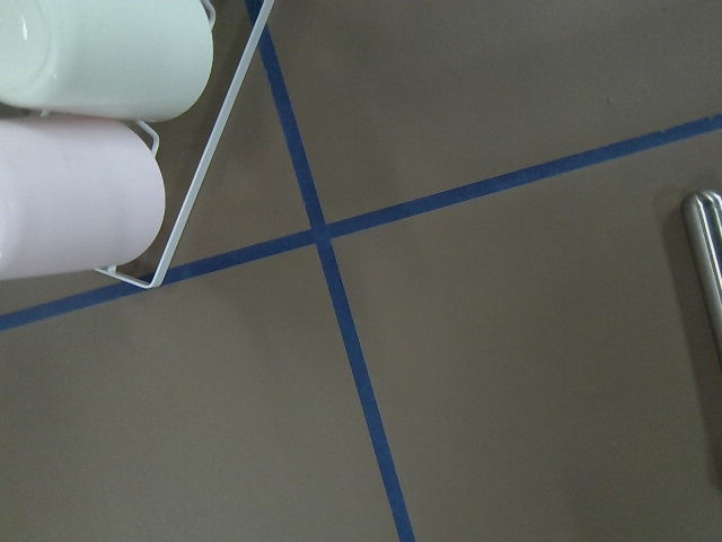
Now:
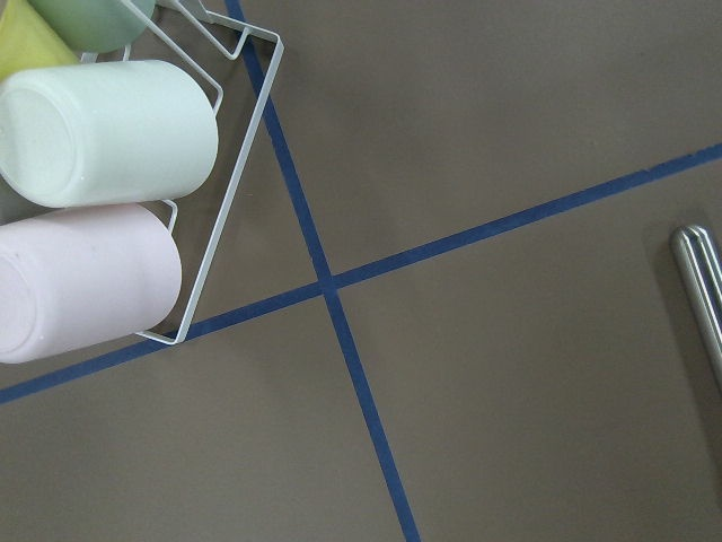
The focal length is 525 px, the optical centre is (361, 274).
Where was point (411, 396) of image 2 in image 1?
[403, 357]
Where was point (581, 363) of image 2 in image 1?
[583, 329]
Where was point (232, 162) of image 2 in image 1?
[223, 94]
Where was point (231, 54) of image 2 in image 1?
out of view
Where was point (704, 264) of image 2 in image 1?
[716, 231]
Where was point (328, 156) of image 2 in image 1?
[329, 93]
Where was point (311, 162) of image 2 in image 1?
[310, 98]
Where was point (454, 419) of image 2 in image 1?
[447, 382]
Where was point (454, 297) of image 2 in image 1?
[455, 254]
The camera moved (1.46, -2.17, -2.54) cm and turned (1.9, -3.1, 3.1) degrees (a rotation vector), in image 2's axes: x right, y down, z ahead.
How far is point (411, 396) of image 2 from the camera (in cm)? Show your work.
Same point in image 1: (403, 357)
Lens distortion: small
With the camera's turn undone = (403, 357) rotated by (-1.9, 3.1, -3.1) degrees = (437, 372)
Disparity in x = 437 - 411 = 26 px
Pixels from centre = 437 - 361 = 76 px
Depth = (focal length * move right - pixels from centre * move ahead) / disparity = (525 * 1.46 - 76 * (-2.54)) / 26 = (766.5 - (-193.04)) / 26 = 959.54 / 26 = 36.9 cm
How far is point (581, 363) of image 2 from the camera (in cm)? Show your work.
Same point in image 1: (583, 329)
Lens distortion: small
With the camera's turn undone = (583, 329) rotated by (-1.9, 3.1, -3.1) degrees = (621, 335)
Disparity in x = 621 - 581 = 40 px
Pixels from centre = 621 - 361 = 260 px
Depth = (focal length * move right - pixels from centre * move ahead) / disparity = (525 * 1.46 - 260 * (-2.54)) / 40 = (766.5 - (-660.4)) / 40 = 1426.9 / 40 = 35.7 cm
